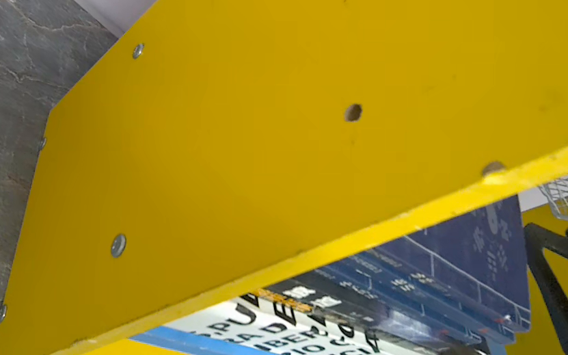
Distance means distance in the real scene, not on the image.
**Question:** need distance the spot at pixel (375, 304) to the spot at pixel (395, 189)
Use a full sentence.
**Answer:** The actual distance between the spot at pixel (375, 304) and the spot at pixel (395, 189) is close to 0.115 m.

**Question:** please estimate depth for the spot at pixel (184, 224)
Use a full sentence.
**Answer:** The camera's distance to the spot at pixel (184, 224) comes out to 0.191 m.

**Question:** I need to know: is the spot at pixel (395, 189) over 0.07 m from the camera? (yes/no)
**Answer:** yes

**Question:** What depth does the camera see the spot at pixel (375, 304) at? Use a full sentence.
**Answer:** The camera is separated from the spot at pixel (375, 304) by 0.236 m.

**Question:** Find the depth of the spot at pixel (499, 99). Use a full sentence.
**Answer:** From the lens, the spot at pixel (499, 99) is about 0.123 m away.

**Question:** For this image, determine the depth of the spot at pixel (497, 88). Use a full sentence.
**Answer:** The camera's distance to the spot at pixel (497, 88) comes out to 0.124 m.

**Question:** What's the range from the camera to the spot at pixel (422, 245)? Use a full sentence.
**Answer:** Looking through the camera, the spot at pixel (422, 245) is about 0.220 m away.

